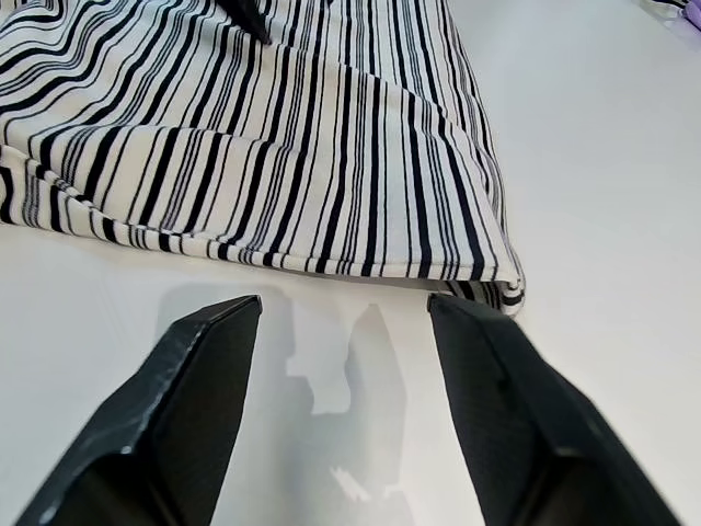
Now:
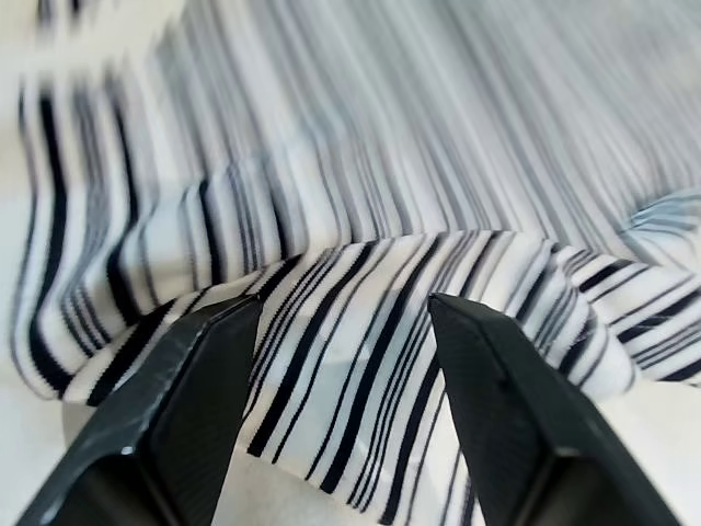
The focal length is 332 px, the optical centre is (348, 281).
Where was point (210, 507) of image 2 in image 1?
on the gripper
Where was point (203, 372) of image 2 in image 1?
on the gripper
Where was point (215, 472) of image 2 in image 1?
on the gripper
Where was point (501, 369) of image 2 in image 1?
on the gripper
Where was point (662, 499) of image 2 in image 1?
on the gripper
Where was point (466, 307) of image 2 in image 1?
on the gripper
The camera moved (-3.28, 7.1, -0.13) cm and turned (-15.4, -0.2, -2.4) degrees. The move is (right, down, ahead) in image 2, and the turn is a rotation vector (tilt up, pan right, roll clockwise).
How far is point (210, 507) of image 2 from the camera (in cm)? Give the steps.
In image 1: it moves with the camera, so can't triangulate
Depth ~ 7.0 cm
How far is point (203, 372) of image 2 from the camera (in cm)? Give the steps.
In image 1: it moves with the camera, so can't triangulate
Depth ~ 6.5 cm
